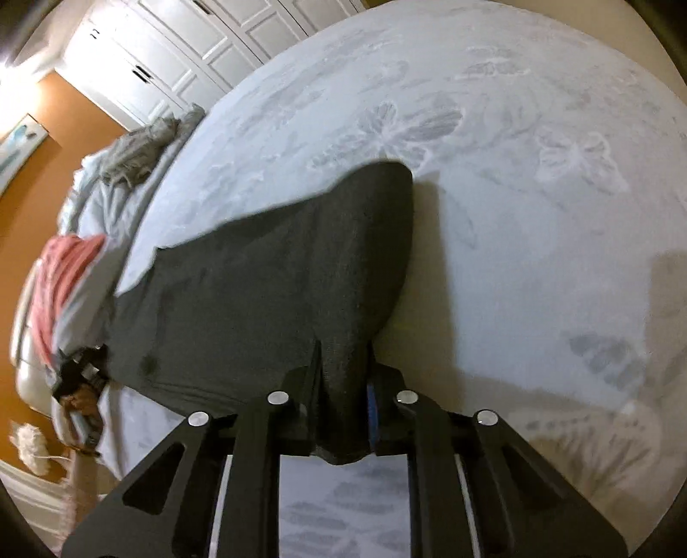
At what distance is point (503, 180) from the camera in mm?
117

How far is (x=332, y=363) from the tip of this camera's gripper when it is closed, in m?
0.031

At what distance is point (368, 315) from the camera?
0.113 meters

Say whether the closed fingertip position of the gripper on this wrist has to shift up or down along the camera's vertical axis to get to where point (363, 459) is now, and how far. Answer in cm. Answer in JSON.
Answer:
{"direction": "down", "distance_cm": 4.3}

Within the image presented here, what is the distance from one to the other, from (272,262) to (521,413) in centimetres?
17.2

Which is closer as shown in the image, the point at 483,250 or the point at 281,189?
the point at 483,250

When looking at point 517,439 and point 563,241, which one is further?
point 563,241

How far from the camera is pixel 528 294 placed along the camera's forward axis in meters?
0.092

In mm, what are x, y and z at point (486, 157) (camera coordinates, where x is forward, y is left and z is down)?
(128, -86, -72)

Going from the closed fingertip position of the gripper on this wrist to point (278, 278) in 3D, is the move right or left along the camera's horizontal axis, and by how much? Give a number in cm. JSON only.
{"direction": "left", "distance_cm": 4.4}

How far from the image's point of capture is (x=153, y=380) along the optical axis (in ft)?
0.695

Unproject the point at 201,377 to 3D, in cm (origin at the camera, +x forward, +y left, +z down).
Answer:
(17.5, 11.0, 7.6)

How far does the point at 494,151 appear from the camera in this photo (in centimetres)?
12.6

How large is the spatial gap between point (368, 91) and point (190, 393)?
342mm

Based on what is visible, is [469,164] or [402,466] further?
[469,164]

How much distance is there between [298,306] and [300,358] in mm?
31

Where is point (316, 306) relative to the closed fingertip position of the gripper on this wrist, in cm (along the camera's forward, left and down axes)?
(1.1, 1.5, -2.2)

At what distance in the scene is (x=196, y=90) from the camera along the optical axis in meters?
1.550

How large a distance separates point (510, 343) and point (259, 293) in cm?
15.3

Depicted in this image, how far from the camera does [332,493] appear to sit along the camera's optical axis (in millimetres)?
94

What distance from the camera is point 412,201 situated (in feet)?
0.458

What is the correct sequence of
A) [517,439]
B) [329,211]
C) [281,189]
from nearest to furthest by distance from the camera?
[517,439]
[329,211]
[281,189]

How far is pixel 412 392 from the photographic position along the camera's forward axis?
0.250 feet

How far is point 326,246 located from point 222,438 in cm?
11.3

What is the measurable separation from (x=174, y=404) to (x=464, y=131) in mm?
312

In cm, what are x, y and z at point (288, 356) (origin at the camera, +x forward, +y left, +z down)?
(14.2, 3.0, 4.3)

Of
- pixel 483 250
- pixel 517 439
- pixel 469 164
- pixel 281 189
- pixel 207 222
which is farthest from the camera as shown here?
pixel 207 222
